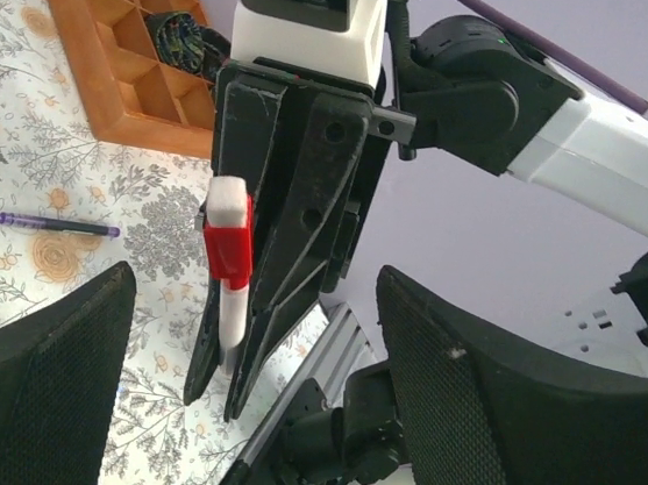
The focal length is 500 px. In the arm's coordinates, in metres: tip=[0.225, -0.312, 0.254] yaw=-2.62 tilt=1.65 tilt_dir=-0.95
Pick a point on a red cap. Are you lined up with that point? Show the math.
Red cap: at (227, 240)
Spot straight below the gripper: (239, 283)
Offset right in the image ≈ -0.020 m
Offset up in the image ≈ -0.006 m, ignoring height (the point only appears above the landing spot because of the viewpoint)
Image right, in the arm's axes = (cos(yaw), sin(yaw)) = (cos(-2.62), sin(-2.62)) = (-0.867, -0.498)
Image up, in the arm's axes = (-sin(yaw), cos(yaw)) = (0.498, -0.867)
Move = offset right * image right + offset up * image up = -0.020 * (-0.867, -0.498) + (-0.006) * (0.498, -0.867) = (0.014, 0.015) m
New position = tip + move = (0.225, -0.312) + (0.014, 0.015) = (0.239, -0.297) m
Distance to move = sqrt(0.014^2 + 0.015^2) = 0.021 m
Lined up (within 0.02 m)? 0.021 >= 0.02, so no
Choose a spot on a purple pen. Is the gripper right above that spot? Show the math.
Purple pen: at (35, 222)
Spot straight below the gripper: (239, 283)
Offset right in the image ≈ 0.011 m, ignoring height (the point only appears left of the landing spot because of the viewpoint)
Offset up in the image ≈ 0.183 m
Image right, in the arm's axes = (cos(yaw), sin(yaw)) = (cos(-2.62), sin(-2.62)) = (-0.867, -0.498)
Image up, in the arm's axes = (-sin(yaw), cos(yaw)) = (0.498, -0.867)
Move = offset right * image right + offset up * image up = 0.011 * (-0.867, -0.498) + 0.183 * (0.498, -0.867) = (0.082, -0.164) m
New position = tip + move = (0.225, -0.312) + (0.082, -0.164) = (0.307, -0.476) m
Distance to move = sqrt(0.082^2 + (-0.164)^2) = 0.183 m
Lined up (within 0.02 m)? 0.183 >= 0.02, so no
